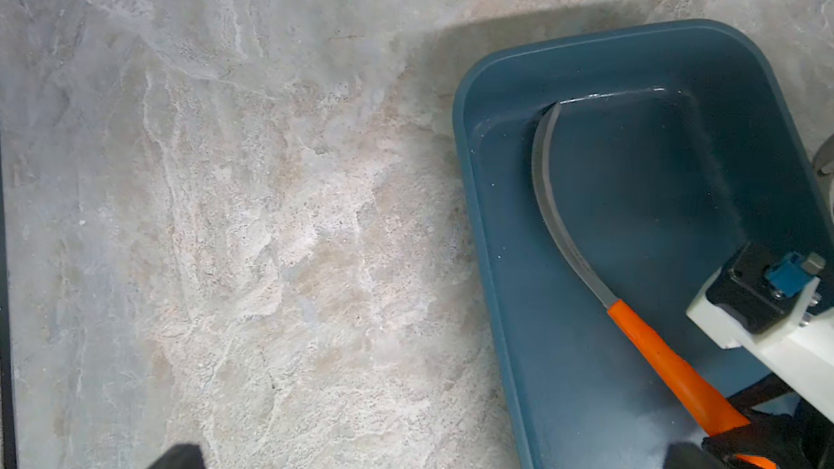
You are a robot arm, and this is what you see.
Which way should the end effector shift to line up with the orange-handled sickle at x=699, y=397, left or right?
Hmm, right.
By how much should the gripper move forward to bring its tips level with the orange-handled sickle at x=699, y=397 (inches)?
Roughly 6.1 in ahead of the tips.
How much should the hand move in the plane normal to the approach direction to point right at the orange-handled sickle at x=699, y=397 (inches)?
It's 6.9 in to the right and 6.4 in down.
